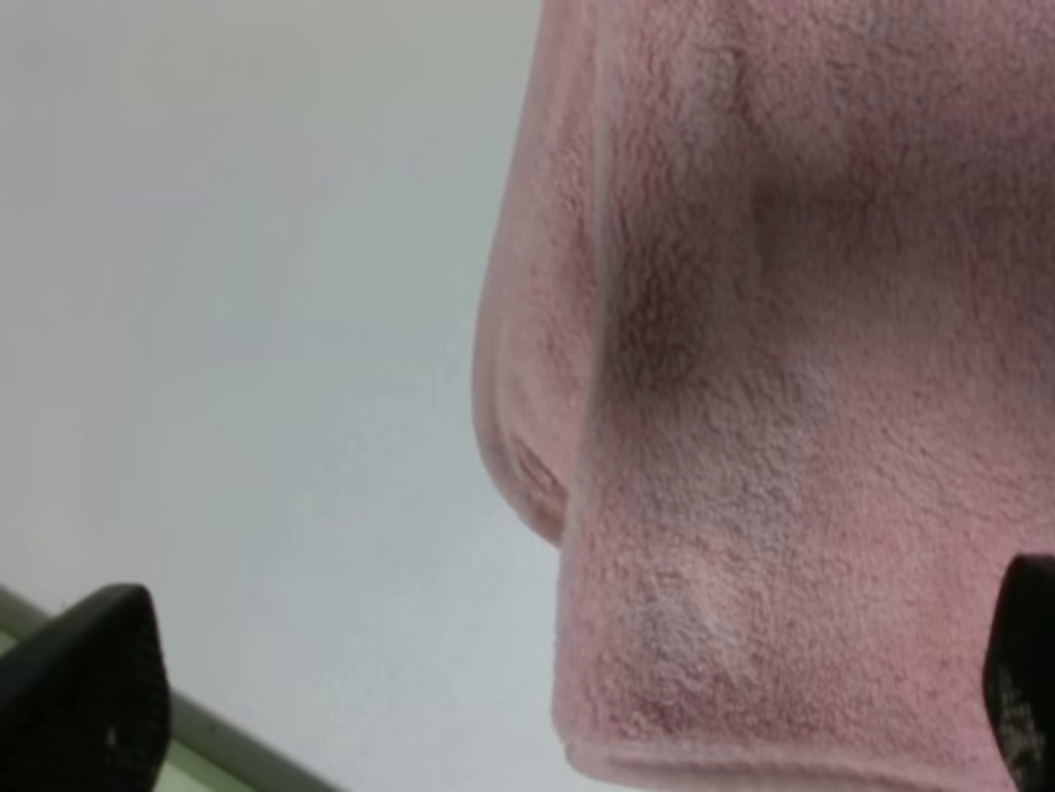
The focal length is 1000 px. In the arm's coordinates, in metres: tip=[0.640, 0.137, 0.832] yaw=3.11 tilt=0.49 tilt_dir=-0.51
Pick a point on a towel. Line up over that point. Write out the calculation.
Towel: at (764, 375)
Spot straight below the gripper: (691, 522)
Offset right in the image ~ 0.009 m
Offset up in the image ~ 0.025 m
Image right, in the arm's axes = (cos(yaw), sin(yaw)) = (cos(3.11), sin(3.11)) = (-1.000, 0.032)
Image up, in the arm's axes = (-sin(yaw), cos(yaw)) = (-0.032, -1.000)
Move = offset right * image right + offset up * image up = 0.009 * (-1.000, 0.032) + 0.025 * (-0.032, -1.000) = (-0.010, -0.025) m
New position = tip + move = (0.640, 0.137) + (-0.010, -0.025) = (0.630, 0.112) m
Distance to move = sqrt((-0.010)**2 + (-0.025)**2) = 0.027 m
Lined up already (within 0.02 m)? 0.027 >= 0.02, so no
